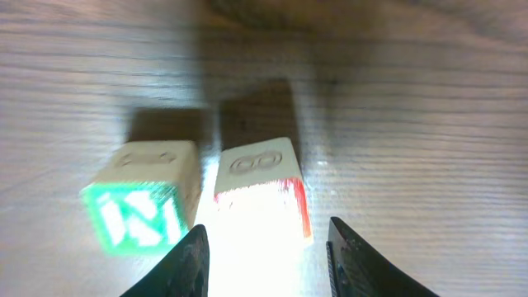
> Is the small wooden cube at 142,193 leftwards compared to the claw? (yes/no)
Yes
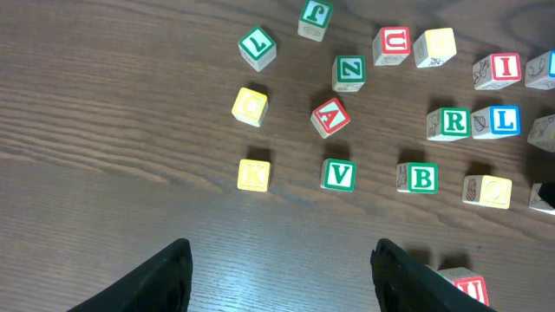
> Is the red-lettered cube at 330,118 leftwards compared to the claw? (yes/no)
No
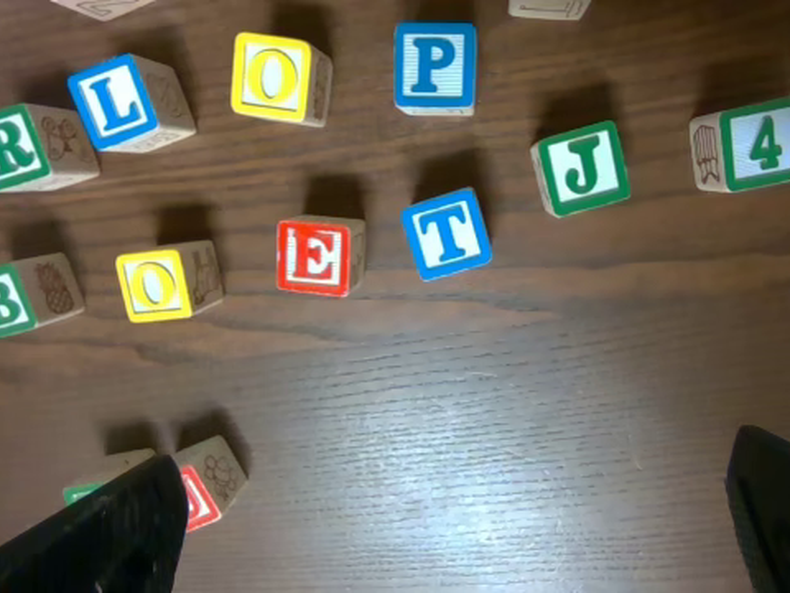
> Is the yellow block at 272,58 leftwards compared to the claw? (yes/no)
Yes
